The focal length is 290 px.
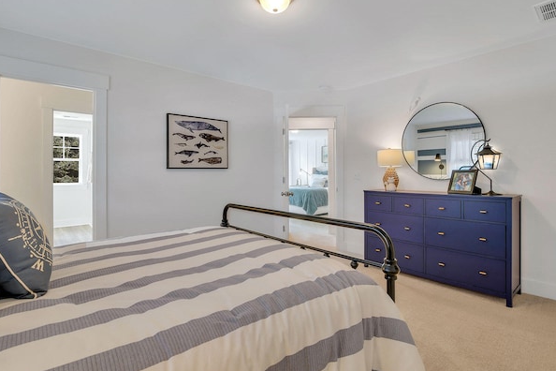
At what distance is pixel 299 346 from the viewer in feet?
3.06

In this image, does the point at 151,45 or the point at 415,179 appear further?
the point at 415,179

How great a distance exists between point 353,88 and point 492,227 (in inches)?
97.3

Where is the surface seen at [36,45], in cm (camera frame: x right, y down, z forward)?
(-214, -123, 258)

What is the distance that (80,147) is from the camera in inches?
256

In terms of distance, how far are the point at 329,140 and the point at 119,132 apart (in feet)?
11.1

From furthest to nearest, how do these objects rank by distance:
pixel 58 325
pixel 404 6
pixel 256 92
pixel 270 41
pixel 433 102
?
pixel 256 92, pixel 433 102, pixel 270 41, pixel 404 6, pixel 58 325

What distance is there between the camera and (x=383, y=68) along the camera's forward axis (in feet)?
11.2

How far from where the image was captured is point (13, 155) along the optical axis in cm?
377

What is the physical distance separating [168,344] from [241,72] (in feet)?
10.7

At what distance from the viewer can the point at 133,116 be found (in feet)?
10.1

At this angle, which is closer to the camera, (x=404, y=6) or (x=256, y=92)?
(x=404, y=6)

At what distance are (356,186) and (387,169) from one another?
0.59 meters

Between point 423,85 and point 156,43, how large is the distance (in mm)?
2955

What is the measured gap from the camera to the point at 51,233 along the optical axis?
412 cm

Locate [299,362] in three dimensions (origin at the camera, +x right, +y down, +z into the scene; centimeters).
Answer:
(7, 57, 92)

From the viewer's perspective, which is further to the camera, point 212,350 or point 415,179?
point 415,179

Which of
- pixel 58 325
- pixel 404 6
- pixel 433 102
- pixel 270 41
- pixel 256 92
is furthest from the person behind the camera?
pixel 256 92

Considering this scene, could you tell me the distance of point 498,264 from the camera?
8.37 ft

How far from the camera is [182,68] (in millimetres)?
3358

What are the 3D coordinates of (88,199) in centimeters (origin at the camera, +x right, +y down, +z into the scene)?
(-425, 31, 651)

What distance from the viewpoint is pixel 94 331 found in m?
0.75

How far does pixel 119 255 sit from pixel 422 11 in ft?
8.73
